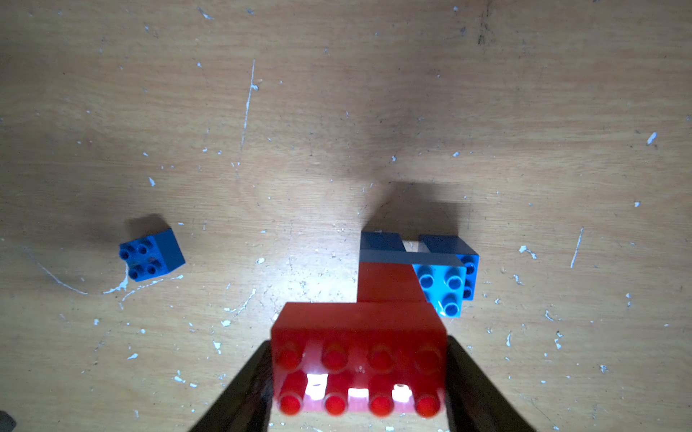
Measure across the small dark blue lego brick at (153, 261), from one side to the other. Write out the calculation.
Real size ~ 3.0 cm
Opposite edges: (145, 237), (158, 276)
Size in pixels = sqrt((158 - 145)**2 + (276 - 237)**2) = 41 px
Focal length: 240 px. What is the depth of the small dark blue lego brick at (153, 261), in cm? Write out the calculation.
Distance from the camera = focal length * real size / size in pixels = 240 * 3.0 / 41 = 17.6 cm
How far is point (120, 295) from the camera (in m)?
0.22
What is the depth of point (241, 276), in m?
0.21
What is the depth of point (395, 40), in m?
0.17
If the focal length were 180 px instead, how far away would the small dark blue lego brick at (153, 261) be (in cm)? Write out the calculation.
Distance from the camera = focal length * real size / size in pixels = 180 * 3.0 / 41 = 13.2 cm
